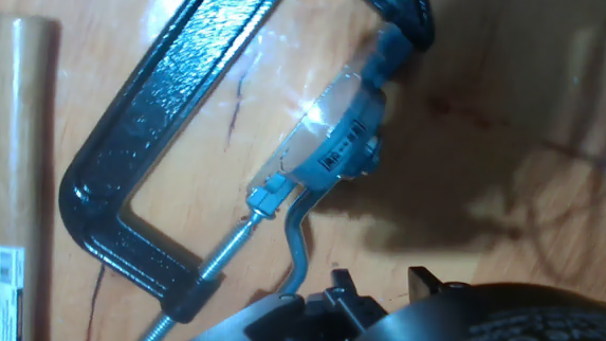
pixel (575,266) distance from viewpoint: 380 millimeters
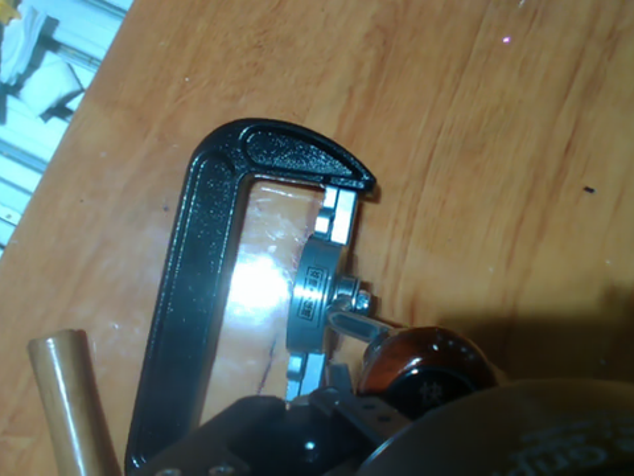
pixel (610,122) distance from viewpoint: 454 millimeters
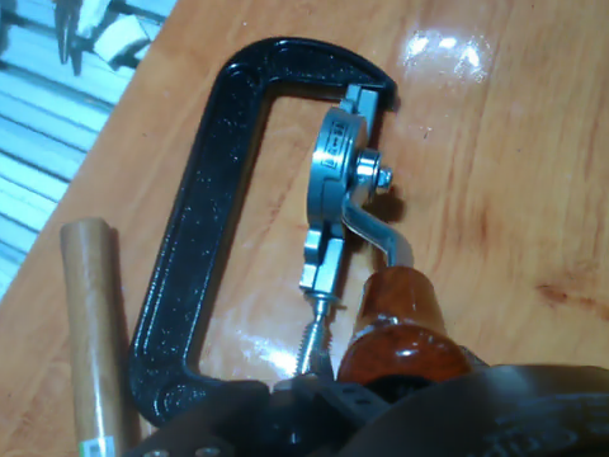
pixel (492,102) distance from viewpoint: 426 millimeters
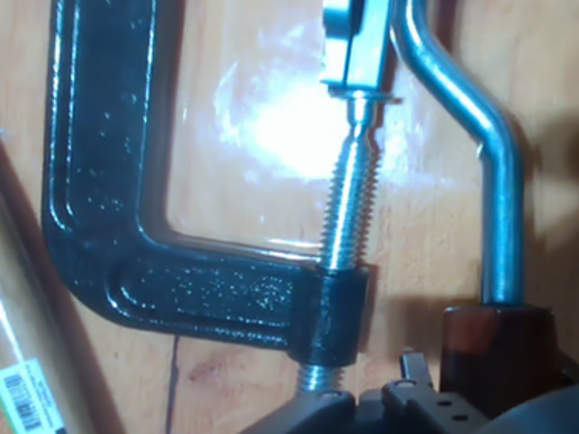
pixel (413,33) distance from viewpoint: 237 millimeters
